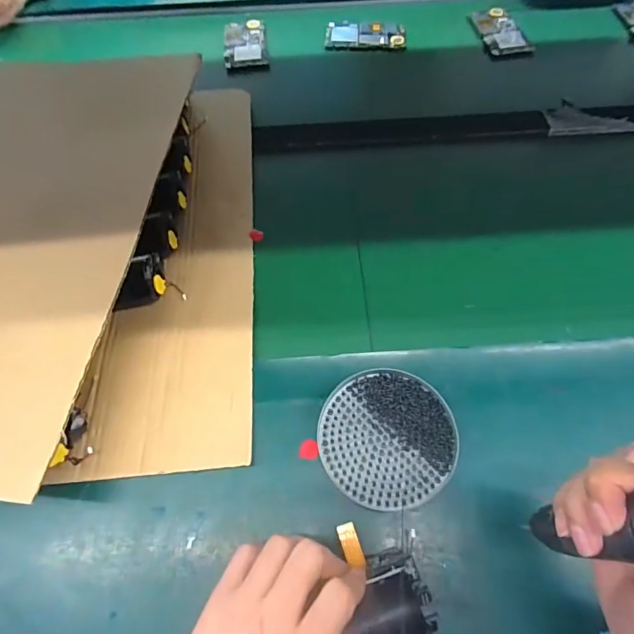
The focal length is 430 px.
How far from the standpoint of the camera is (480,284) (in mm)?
463

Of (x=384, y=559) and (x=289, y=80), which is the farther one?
(x=289, y=80)

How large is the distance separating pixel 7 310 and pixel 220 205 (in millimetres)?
265

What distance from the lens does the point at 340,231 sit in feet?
1.62

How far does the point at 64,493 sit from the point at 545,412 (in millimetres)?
420

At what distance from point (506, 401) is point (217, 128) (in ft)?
1.56

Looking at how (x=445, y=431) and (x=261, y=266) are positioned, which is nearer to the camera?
(x=445, y=431)

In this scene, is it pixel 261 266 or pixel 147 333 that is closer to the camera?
pixel 147 333

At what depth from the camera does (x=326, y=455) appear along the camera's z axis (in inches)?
14.30

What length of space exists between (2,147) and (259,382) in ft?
1.33

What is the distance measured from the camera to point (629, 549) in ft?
0.73

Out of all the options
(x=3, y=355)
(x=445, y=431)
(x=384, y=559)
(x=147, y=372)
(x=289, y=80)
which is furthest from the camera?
(x=289, y=80)

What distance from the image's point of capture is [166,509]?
357 mm

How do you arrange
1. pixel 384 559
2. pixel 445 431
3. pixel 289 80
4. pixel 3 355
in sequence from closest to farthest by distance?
pixel 384 559 < pixel 445 431 < pixel 3 355 < pixel 289 80

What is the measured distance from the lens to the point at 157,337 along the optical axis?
1.396ft

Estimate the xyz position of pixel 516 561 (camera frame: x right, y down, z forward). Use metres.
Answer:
(0.159, 0.196, 0.347)

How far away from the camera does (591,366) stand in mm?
399

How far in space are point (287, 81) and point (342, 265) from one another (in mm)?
366

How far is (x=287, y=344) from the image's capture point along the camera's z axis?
42.6 cm

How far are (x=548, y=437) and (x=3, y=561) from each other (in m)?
0.47

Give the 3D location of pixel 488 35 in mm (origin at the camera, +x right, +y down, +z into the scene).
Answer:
(267, -438, 676)

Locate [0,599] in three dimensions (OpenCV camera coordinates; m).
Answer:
(-0.249, 0.223, 0.342)

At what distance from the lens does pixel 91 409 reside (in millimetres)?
391
